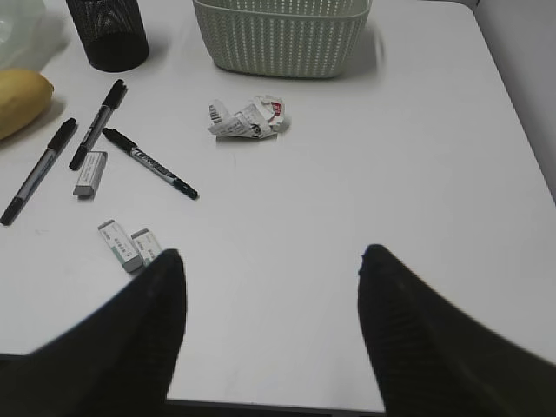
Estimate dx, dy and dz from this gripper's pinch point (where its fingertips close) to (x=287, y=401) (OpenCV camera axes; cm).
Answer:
(0.7, 12.5, 18.8)

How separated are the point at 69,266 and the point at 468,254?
0.349 metres

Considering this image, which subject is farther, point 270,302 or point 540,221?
point 540,221

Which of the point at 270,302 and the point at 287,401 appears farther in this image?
the point at 270,302

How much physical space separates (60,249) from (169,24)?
1.179 ft

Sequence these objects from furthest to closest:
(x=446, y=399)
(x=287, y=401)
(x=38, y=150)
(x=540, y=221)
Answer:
(x=38, y=150) → (x=540, y=221) → (x=287, y=401) → (x=446, y=399)

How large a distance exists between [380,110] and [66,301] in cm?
37.5

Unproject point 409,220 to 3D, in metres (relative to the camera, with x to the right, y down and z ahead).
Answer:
(0.123, 0.026, 0.405)

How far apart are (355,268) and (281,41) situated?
10.53 inches

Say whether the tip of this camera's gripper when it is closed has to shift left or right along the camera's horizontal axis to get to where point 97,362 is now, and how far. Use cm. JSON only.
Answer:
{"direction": "left", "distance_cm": 2.8}

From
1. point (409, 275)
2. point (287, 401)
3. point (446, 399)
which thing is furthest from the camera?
point (287, 401)

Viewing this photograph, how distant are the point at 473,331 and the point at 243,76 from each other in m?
0.490

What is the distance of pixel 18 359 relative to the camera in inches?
12.76

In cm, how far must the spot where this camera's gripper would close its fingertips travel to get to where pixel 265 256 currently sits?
25.9

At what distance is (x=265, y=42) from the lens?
484 millimetres

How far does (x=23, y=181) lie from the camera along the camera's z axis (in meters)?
0.424

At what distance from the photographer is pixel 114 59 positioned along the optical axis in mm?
519

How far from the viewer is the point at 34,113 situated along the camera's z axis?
1.507ft

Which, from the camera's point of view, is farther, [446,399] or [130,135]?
[130,135]

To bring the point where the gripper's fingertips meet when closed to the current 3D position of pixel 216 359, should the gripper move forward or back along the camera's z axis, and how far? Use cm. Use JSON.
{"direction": "forward", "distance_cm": 20.4}

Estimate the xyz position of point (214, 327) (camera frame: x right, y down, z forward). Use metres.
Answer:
(-0.052, 0.107, 0.339)

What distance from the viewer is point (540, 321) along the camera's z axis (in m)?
0.348

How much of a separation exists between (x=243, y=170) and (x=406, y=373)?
36.1 centimetres

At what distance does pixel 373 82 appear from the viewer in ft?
1.736

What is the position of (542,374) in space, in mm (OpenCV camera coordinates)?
(39, 27, 64)

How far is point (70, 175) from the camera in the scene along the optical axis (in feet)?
1.410

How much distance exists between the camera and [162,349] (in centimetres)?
9.8
